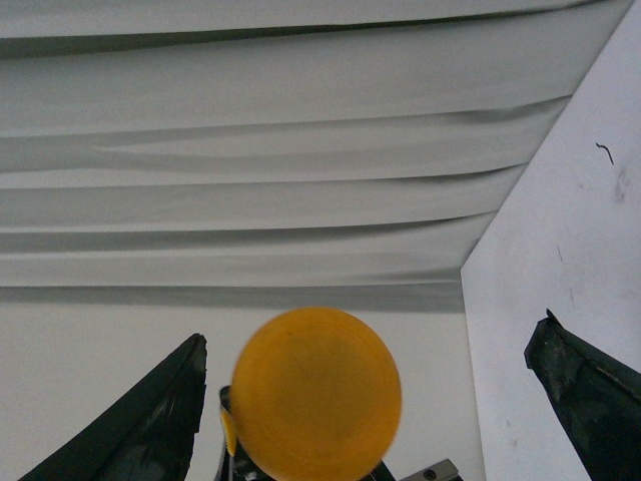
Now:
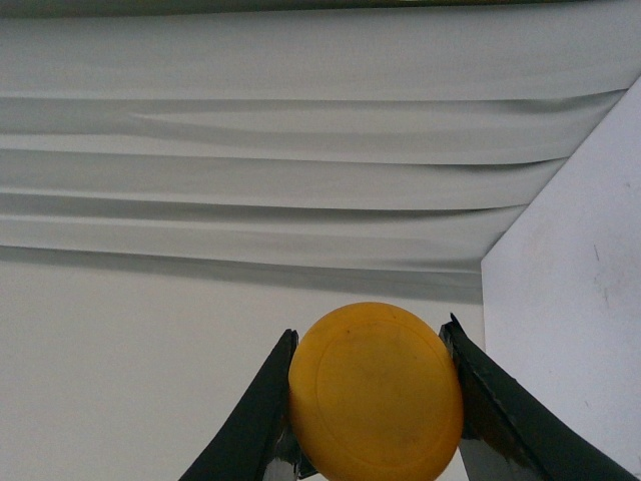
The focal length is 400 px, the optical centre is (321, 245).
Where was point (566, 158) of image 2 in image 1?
[526, 164]
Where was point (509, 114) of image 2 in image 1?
[463, 125]
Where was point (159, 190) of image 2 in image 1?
[131, 220]
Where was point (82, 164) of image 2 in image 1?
[51, 199]
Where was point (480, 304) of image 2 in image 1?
[462, 312]
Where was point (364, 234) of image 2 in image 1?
[340, 251]
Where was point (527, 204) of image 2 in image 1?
[496, 211]
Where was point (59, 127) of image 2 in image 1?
[23, 164]
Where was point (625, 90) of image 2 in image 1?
[570, 96]
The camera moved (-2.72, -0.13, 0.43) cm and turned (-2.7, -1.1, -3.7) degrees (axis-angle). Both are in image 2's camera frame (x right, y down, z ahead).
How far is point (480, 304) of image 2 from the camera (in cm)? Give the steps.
Match in image 1: (462, 312)
Lens distortion: small
Without the rotation = (462, 312) rotated by (2.7, 1.1, 3.7) degrees = (466, 302)
Parallax in x = 466 - 480 = -14 px
Pixels from centre = 466 - 321 = 145 px
Depth = (focal length · move right - pixels from centre · move ahead) / parallax = (400 · (-2.72) - 145 · 0.43) / (-14) = (-1088 - 62.35) / (-14) = -1150.35 / (-14) = 82.2 cm
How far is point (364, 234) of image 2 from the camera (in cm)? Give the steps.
Match in image 1: (340, 251)
Lens distortion: small
Without the rotation = (340, 251) rotated by (2.7, 1.1, 3.7) degrees = (348, 234)
Parallax in x = 348 - 364 = -16 px
Pixels from centre = 348 - 321 = 27 px
Depth = (focal length · move right - pixels from centre · move ahead) / parallax = (400 · (-2.72) - 27 · 0.43) / (-16) = (-1088 - 11.61) / (-16) = -1099.61 / (-16) = 68.7 cm
